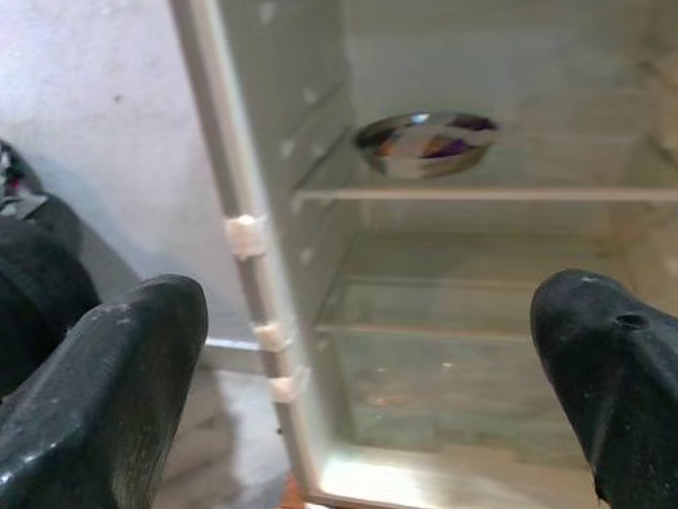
**Question:** What is the distance between the camera and the point at column 594, row 295?
**Answer:** 8.8 cm

**Question:** Is the point at column 40, row 81 farther from the camera than the point at column 605, row 378?
**Answer:** Yes

**Question:** Does the point at column 23, row 197 appear deeper in the image than the point at column 298, row 212?
**Answer:** Yes

